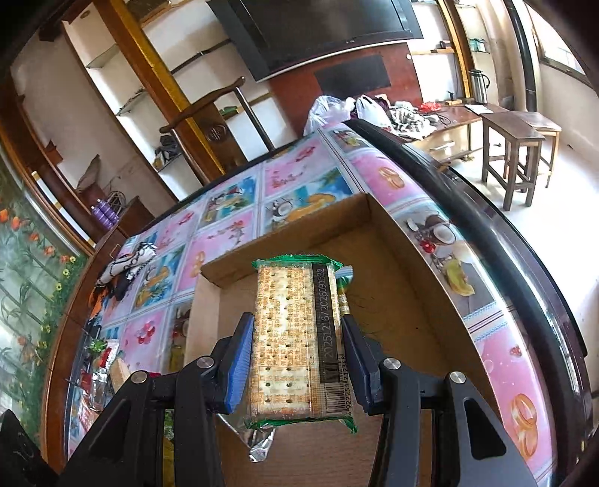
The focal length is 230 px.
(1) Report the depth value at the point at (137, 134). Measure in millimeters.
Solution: ~1059 mm
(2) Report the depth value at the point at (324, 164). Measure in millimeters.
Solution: ~356 mm
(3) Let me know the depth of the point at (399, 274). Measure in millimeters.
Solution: ~183 mm
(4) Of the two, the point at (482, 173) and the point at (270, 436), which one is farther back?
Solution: the point at (482, 173)
